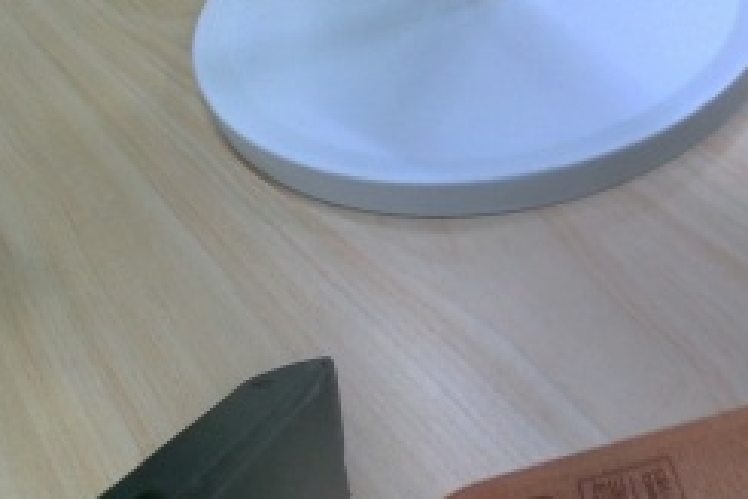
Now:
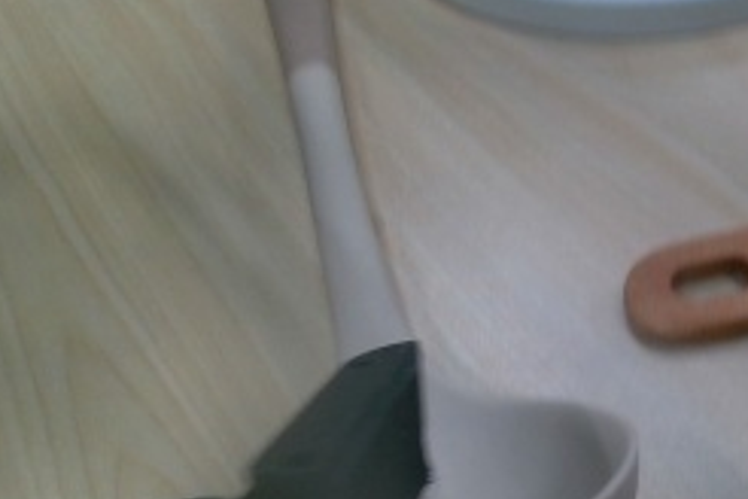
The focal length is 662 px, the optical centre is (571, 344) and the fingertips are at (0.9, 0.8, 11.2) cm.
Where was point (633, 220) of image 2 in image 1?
[443, 442]
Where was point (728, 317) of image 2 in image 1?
out of view
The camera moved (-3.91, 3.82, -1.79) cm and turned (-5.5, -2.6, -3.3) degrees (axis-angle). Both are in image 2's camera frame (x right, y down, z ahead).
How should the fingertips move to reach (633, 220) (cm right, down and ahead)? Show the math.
Same point in image 1: (443, 442)
Lens distortion: small
With the camera's turn undone = (443, 442) rotated by (5.5, 2.6, 3.3) degrees = (471, 371)
Disparity in x = 471 - 633 = -162 px
Pixels from centre = 471 - 571 = -100 px
Depth = (focal length × move right - pixels from centre × move ahead) / disparity = (662 × (-3.91) - (-100) × (-1.79)) / (-162) = (-2588.42 - 179) / (-162) = -2767.42 / (-162) = 17.1 cm
Right of the camera = (x - centre x) × depth / focal length = (633 - 571) × 17.1 / 662 = 1.6 cm
Down from the camera = (y - centre y) × depth / focal length = (220 - 344) × 17.1 / 662 = -3.2 cm
Offset = (right, down, depth) - fingertips = (1.6, -3.2, 17.1) - (0.9, 0.8, 11.2) = (0.7, -4.0, 5.9) cm
Between the fingers? no
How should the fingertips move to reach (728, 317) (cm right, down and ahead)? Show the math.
Same point in image 1: out of view, so can't triangulate
Depth ≈ 14.7 cm
Right of the camera = (x - centre x) × depth / focal length = (728 - 571) × 14.7 / 662 = 3.5 cm
Down from the camera = (y - centre y) × depth / focal length = (317 - 344) × 14.7 / 662 = -0.6 cm
Offset = (right, down, depth) - fingertips = (3.5, -0.6, 14.7) - (0.9, 0.8, 11.2) = (2.6, -1.4, 3.5) cm
Between the fingers? no
